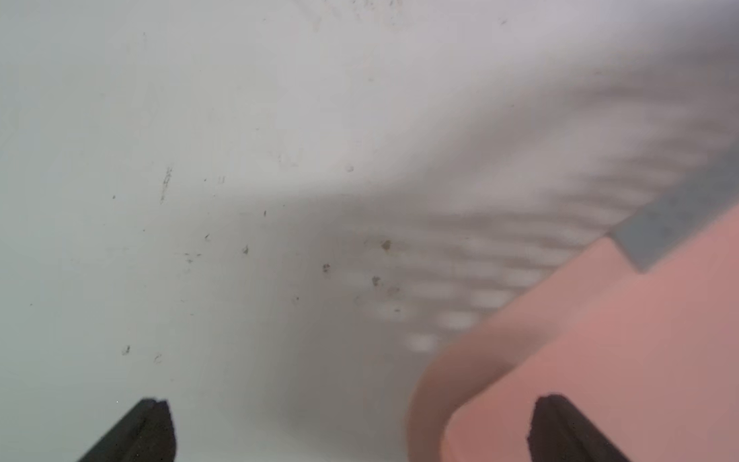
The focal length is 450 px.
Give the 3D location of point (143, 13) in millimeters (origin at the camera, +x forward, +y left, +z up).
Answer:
(240, 129, 116)

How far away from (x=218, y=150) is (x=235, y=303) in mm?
69

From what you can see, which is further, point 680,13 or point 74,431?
point 680,13

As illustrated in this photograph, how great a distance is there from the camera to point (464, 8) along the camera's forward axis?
8.87 inches

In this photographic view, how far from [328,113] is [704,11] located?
0.631 feet

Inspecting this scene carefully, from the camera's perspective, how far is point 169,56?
0.231 meters

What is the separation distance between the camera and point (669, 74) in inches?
8.22

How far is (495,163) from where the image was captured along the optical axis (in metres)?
0.203

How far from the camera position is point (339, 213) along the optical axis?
0.202 m

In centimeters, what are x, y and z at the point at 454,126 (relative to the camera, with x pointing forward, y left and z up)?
(20.9, -4.0, 4.7)

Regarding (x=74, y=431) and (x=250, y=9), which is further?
(x=250, y=9)

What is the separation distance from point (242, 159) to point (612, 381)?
17.2cm

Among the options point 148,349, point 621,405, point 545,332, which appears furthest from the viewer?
point 148,349

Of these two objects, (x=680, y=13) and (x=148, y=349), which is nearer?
(x=148, y=349)

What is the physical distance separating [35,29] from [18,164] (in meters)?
0.082

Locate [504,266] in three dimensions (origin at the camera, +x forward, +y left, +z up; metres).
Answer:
(0.191, -0.055, -0.012)

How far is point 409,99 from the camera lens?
8.43 inches

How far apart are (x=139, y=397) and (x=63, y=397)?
33 millimetres

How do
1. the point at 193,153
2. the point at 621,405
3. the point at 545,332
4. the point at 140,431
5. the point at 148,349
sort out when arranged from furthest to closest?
1. the point at 193,153
2. the point at 148,349
3. the point at 621,405
4. the point at 545,332
5. the point at 140,431

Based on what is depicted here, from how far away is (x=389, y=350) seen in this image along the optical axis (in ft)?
0.613

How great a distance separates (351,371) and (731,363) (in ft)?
0.437

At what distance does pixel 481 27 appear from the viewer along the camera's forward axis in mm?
222

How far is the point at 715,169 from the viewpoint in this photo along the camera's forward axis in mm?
118
